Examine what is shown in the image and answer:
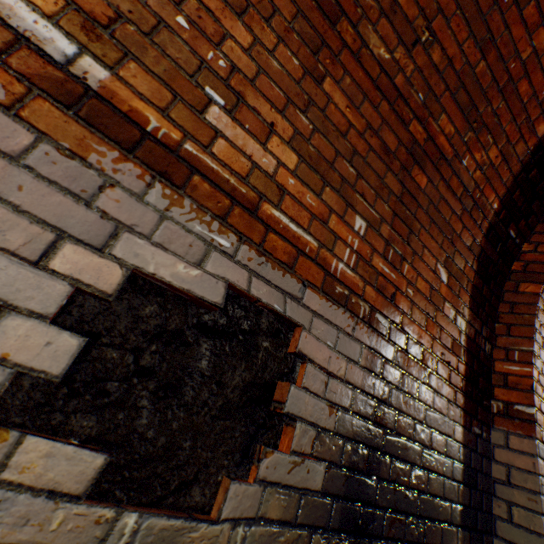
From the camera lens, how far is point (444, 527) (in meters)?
1.29

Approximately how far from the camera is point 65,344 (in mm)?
553

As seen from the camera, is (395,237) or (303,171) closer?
(303,171)

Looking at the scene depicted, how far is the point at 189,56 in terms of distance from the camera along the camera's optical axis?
0.90 metres

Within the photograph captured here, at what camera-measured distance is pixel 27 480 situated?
512 mm

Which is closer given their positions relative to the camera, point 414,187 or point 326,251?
point 326,251

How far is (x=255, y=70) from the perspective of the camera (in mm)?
1049

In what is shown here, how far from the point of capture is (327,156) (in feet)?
4.02

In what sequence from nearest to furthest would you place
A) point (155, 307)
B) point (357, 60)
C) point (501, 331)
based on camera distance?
1. point (155, 307)
2. point (357, 60)
3. point (501, 331)

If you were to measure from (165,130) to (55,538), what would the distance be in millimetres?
993

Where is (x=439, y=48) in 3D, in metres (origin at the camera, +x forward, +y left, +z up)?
(1.49, -0.92, 1.23)

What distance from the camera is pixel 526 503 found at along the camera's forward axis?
1505 mm

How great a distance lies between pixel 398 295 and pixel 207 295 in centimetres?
106

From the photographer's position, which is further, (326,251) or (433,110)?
(433,110)

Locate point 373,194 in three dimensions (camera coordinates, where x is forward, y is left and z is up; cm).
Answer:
(139, -52, 40)

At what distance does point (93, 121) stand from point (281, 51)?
0.83 metres

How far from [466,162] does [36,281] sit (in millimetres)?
2237

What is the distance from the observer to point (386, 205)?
1.44 meters

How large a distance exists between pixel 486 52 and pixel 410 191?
0.94 m

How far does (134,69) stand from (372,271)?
1.18 meters

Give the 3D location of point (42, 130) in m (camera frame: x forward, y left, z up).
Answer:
(0.65, 0.54, 0.34)

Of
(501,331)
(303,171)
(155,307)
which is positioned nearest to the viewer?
(155,307)

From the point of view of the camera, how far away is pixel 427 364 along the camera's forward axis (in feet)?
4.80
